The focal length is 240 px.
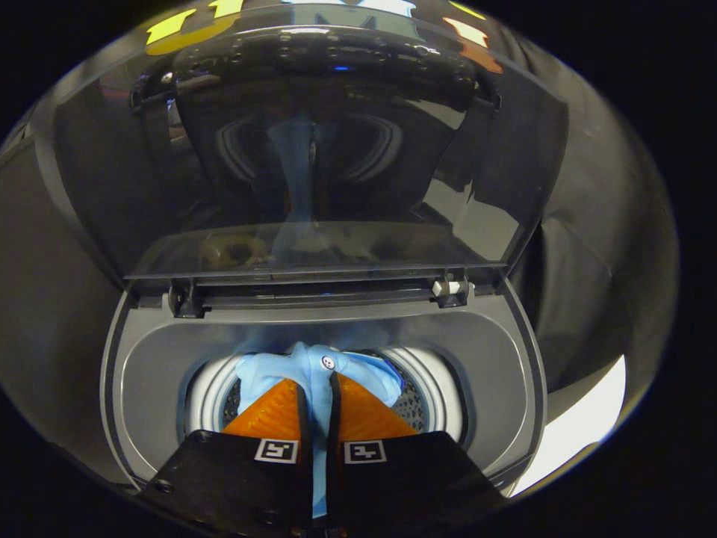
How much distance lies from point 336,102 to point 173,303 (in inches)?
7.82

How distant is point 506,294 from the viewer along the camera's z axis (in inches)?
8.08

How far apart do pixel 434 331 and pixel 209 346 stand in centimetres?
19.9

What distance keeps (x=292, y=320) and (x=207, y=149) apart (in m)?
0.140

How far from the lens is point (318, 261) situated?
0.166 metres

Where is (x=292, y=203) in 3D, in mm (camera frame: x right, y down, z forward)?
(-37, -43, 132)

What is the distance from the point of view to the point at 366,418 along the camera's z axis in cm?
8.2

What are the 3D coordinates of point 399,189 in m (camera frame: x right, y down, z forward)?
(0.025, -0.053, 0.135)

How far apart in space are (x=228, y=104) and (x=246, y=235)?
0.305 feet

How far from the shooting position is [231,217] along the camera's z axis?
5.10 inches

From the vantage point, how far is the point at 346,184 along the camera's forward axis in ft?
0.420

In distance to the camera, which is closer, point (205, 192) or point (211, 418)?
point (205, 192)

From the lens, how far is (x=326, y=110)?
0.305 feet

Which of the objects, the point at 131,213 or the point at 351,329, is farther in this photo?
the point at 351,329

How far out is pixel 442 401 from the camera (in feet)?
0.650

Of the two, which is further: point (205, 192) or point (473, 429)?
point (473, 429)

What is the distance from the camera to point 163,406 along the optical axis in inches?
5.14

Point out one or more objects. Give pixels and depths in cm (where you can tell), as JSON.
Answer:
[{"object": "perforated drum", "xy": [420, 403], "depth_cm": 19.9}, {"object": "smoked transparent lid", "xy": [305, 149]}, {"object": "hinges", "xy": [450, 290], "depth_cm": 19.2}, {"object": "grey tub surround", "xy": [140, 373], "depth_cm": 12.2}]
